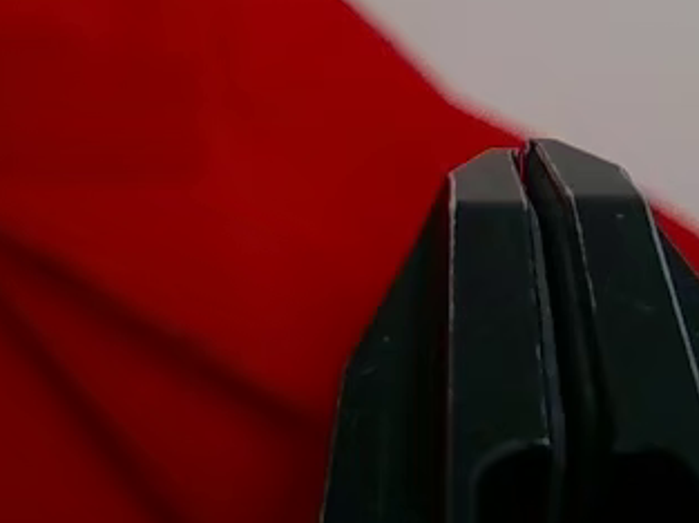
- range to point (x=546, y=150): 0.084 m
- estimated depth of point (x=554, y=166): 0.079 m
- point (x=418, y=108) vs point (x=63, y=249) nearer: point (x=63, y=249)
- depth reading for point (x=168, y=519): 0.091 m
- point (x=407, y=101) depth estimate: 0.124 m
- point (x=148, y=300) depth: 0.098 m
